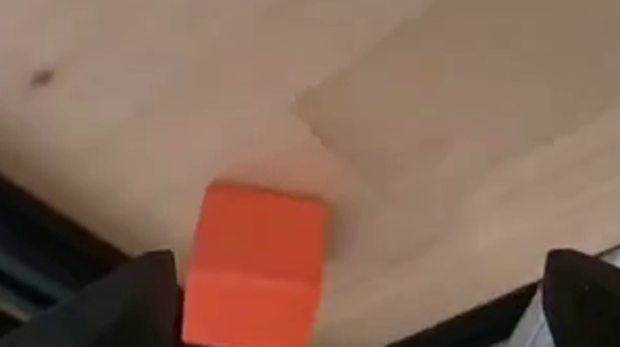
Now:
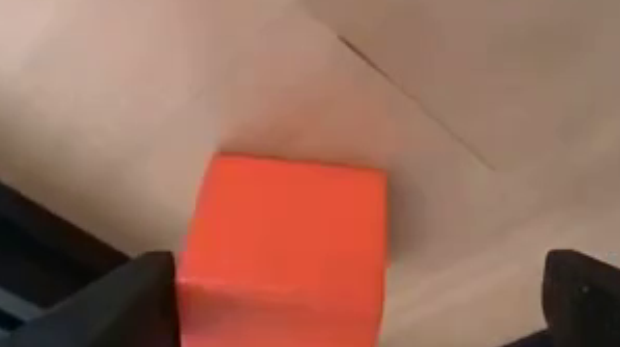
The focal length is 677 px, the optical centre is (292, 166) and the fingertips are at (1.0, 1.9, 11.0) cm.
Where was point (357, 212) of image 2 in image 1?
[309, 235]
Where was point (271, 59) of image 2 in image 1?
[266, 139]
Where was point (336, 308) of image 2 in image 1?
[294, 297]
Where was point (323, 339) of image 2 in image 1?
[284, 317]
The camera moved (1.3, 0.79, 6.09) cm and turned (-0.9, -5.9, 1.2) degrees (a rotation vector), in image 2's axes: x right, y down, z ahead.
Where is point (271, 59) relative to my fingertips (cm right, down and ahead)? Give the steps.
Same point in image 1: (266, 139)
Lens distortion: small
With the camera's turn undone = (266, 139) rotated by (0.9, 5.9, -1.2) degrees = (335, 128)
Shift in y = 128 - 59 = 69 px
Pixels from centre = 128 - 166 = -38 px
Depth = (focal length · move down - pixels from centre · move ahead) / shift = (677 · 0.79 - (-38) · 6.09) / 69 = (534.83 - (-231.42)) / 69 = 766.25 / 69 = 11.1 cm
Right of the camera = (x - centre x) · depth / focal length = (271 - 292) · 11.1 / 677 = -0.3 cm
Down from the camera = (y - centre y) · depth / focal length = (59 - 166) · 11.1 / 677 = -1.8 cm
Offset = (right, down, depth) - fingertips = (-0.3, -1.8, 11.1) - (1.0, 1.9, 11.0) = (-1.3, -3.7, 0.1) cm
Between the fingers? no
